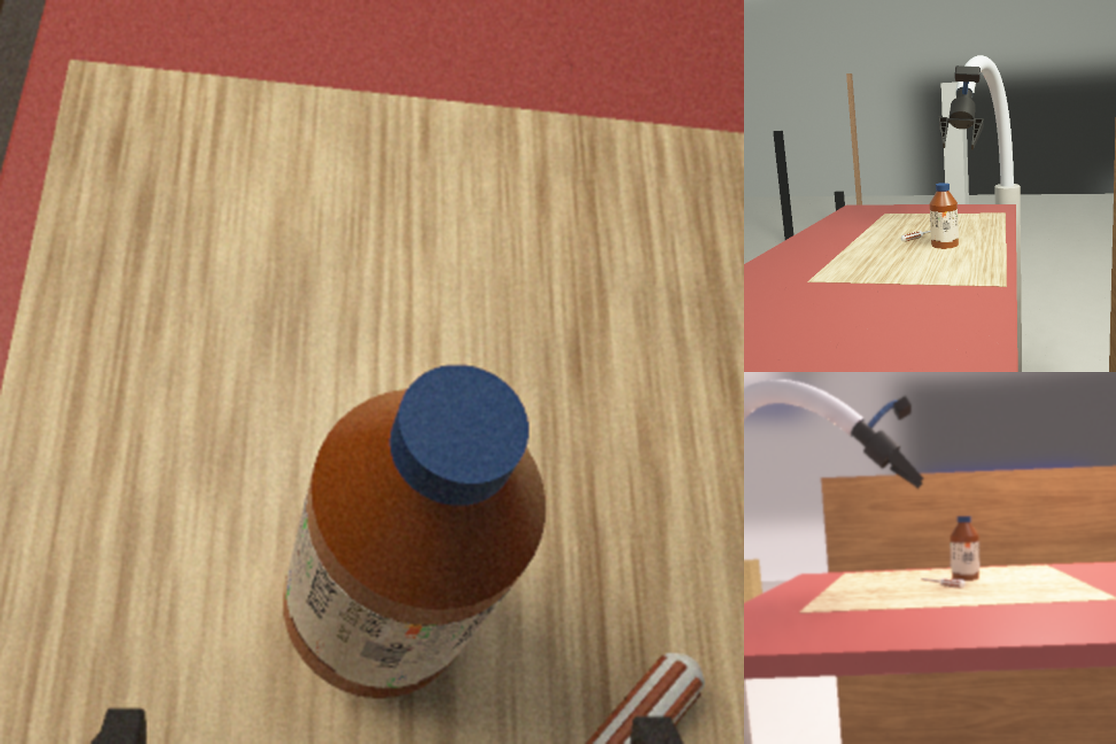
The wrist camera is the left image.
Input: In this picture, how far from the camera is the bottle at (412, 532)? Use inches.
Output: 10.7 inches
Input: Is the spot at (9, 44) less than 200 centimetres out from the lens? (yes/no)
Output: yes
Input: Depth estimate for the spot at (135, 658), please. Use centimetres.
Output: 35.8 centimetres
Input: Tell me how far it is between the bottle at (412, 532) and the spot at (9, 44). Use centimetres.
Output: 141.0 centimetres
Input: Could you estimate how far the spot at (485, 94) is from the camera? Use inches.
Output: 19.6 inches
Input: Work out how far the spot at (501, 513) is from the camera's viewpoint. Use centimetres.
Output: 27.5 centimetres
